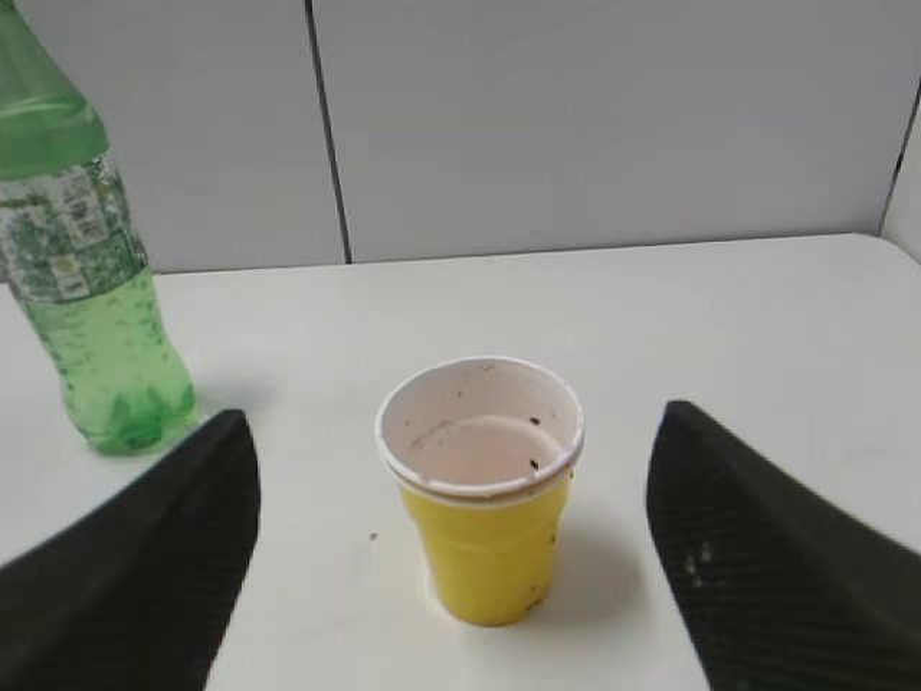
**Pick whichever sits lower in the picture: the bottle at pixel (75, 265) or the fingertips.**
the fingertips

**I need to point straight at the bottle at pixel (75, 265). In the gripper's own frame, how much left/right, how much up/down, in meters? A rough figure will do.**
left by 0.16m; down by 0.03m

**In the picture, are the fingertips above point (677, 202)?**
no

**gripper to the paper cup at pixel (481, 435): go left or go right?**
right

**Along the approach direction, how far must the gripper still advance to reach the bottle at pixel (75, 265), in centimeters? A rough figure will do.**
19cm

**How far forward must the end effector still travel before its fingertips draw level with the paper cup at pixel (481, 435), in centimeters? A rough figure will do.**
14cm

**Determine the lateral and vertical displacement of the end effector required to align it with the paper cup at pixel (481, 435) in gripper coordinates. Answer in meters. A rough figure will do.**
right by 0.01m; down by 0.08m

